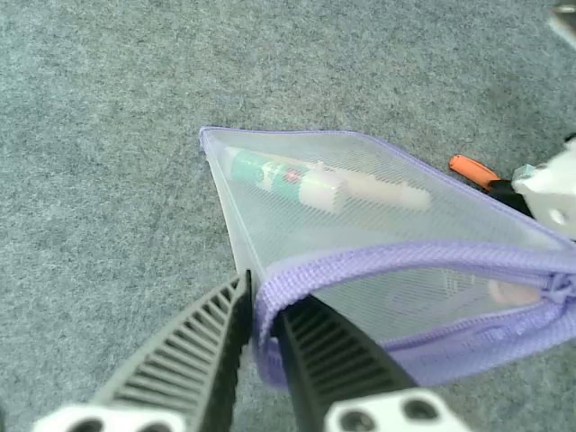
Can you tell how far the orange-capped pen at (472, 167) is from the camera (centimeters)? 31.8cm.
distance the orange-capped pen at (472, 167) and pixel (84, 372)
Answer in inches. 12.1in.
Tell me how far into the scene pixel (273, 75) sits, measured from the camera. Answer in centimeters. 32.3cm.
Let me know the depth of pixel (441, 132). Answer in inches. 13.2in.
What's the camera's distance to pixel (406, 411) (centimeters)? 7.4cm.
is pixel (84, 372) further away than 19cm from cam Yes.
